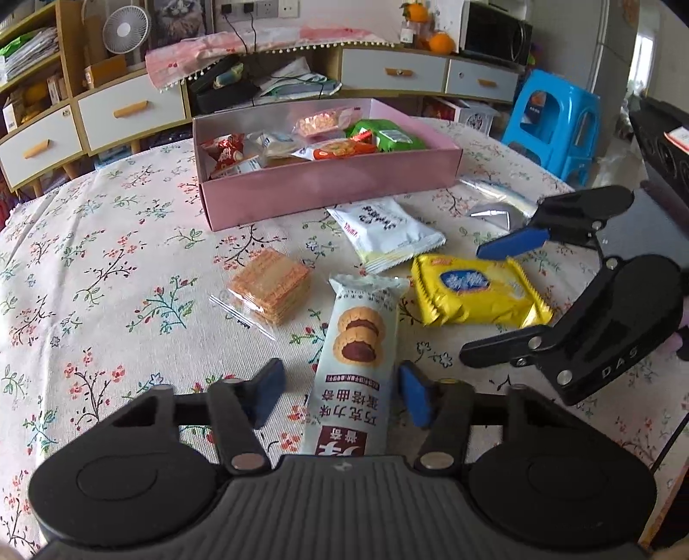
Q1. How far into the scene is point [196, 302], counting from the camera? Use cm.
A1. 19.2 centimetres

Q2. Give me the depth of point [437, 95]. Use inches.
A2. 44.7 inches

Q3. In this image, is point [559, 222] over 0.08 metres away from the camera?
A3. yes

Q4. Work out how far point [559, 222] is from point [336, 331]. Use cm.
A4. 16.3 centimetres

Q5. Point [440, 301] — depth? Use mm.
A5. 181 millimetres

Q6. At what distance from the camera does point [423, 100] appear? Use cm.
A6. 136.7 centimetres

